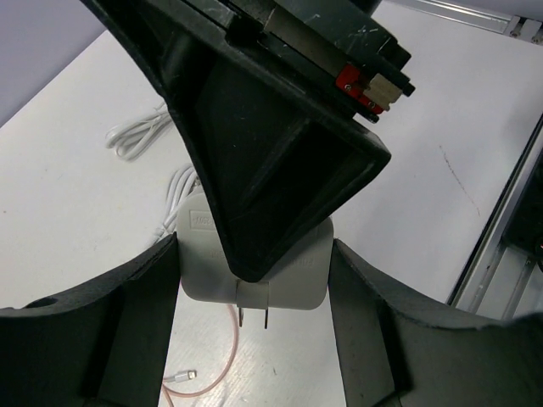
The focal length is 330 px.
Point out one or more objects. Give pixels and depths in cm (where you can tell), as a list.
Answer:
- white plug block (301, 271): 13.9 cm
- table (441, 170): 40.3 cm
- prongs (266, 316)
- white cable (140, 131)

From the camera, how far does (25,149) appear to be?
0.522 meters

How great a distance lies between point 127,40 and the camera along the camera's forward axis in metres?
0.087

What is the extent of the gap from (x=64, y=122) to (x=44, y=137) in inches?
1.51

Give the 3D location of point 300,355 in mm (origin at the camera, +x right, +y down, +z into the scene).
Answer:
(32, 156, 344)

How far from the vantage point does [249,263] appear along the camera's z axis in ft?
0.426

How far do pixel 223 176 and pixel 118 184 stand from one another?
40.6cm

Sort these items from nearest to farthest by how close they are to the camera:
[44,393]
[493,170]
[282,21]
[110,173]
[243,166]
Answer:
[44,393]
[282,21]
[243,166]
[493,170]
[110,173]

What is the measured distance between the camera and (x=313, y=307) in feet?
0.479

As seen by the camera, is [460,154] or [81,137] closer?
[460,154]

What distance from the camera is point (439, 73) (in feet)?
1.511

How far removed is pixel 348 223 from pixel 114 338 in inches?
13.35

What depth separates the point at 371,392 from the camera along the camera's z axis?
3.28 inches

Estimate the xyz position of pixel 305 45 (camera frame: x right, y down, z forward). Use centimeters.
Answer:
(1.0, -4.3, 8.9)

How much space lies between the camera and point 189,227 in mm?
136

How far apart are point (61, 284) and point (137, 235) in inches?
4.41

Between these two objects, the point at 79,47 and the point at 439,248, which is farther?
the point at 79,47

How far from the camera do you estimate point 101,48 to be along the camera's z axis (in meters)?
0.595
